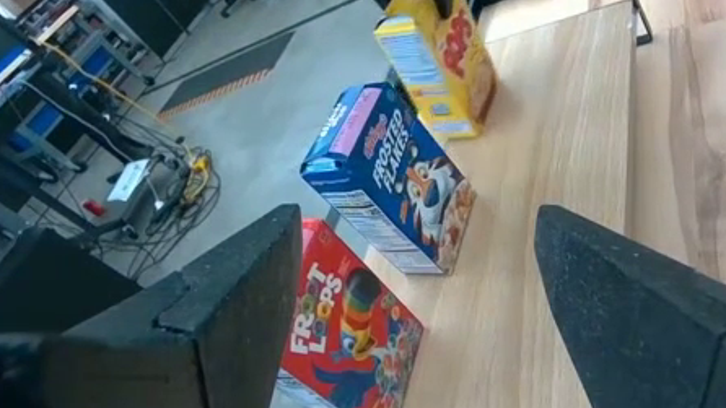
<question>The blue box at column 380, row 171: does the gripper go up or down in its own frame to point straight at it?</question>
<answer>It's down in the gripper's frame.</answer>
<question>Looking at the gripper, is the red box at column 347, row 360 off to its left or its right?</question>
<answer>left</answer>
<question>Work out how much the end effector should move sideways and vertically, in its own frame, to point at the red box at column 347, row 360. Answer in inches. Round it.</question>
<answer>Move 1 in left and 6 in down.</answer>
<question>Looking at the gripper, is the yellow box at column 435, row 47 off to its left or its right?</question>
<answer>right</answer>
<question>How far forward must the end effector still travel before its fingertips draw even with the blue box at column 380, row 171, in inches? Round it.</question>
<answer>8 in from the fingertips.</answer>
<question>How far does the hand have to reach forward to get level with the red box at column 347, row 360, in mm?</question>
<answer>The red box at column 347, row 360: 125 mm.</answer>
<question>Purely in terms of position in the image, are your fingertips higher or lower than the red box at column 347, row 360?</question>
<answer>The fingertips are higher in the image.</answer>
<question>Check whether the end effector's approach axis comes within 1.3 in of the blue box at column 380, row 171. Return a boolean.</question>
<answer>false</answer>
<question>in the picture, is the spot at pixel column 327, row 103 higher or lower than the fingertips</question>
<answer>The spot at pixel column 327, row 103 is higher in the picture.</answer>
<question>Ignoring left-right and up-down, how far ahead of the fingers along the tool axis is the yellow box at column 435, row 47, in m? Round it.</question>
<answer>0.30 m ahead.</answer>
